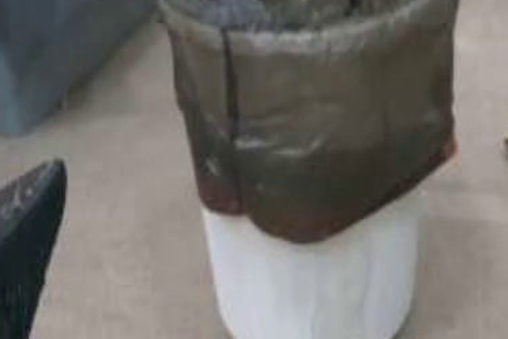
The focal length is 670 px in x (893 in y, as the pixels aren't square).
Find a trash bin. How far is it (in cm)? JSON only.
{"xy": [304, 202], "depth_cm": 49.6}
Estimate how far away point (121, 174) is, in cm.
89.0
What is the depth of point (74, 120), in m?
1.023
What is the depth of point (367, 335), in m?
0.591
